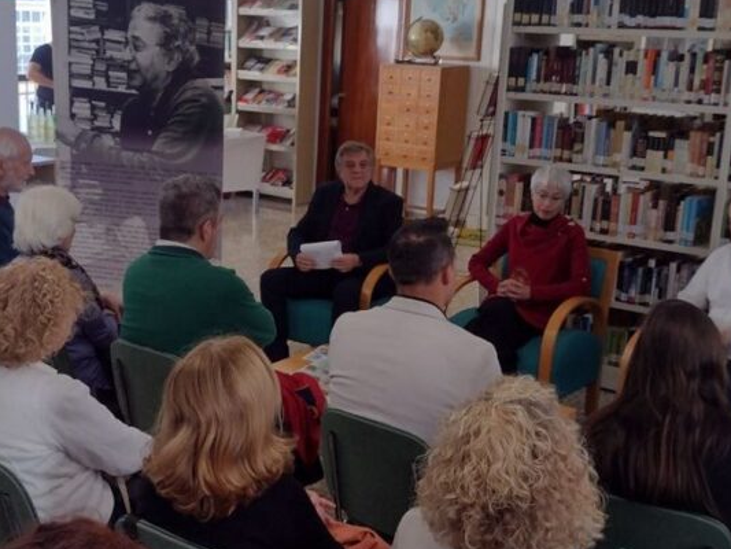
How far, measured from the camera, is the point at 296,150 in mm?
10561

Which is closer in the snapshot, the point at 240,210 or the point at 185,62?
the point at 185,62

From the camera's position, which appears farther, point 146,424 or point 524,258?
point 524,258

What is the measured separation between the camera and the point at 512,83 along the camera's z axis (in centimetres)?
588

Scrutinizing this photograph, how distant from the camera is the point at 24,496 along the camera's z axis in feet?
7.93

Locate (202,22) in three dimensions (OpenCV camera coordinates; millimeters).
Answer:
(-815, -1257, 5332)

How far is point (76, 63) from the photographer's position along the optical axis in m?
5.24

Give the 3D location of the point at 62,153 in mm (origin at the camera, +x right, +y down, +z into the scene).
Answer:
(-1538, -617, 5365)

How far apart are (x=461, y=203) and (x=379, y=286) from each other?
4.65 m

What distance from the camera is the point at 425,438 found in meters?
3.04

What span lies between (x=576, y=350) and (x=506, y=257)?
0.65m

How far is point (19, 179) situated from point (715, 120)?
3.38 meters

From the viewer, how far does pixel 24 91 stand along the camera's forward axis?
1180 centimetres

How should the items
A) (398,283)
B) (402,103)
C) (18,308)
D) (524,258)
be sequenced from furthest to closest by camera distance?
1. (402,103)
2. (524,258)
3. (398,283)
4. (18,308)

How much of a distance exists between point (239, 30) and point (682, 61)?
627 centimetres

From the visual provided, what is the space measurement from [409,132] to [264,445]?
757 centimetres

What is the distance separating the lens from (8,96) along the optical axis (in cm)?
622

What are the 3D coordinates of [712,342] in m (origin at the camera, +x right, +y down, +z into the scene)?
(0.85, 0.17, 2.75)

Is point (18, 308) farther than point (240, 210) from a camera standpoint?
No

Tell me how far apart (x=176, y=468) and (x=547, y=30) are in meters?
4.08

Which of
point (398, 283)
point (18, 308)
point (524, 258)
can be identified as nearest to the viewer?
point (18, 308)

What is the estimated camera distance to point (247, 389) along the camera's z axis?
2.31 m

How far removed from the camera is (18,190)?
15.6 ft
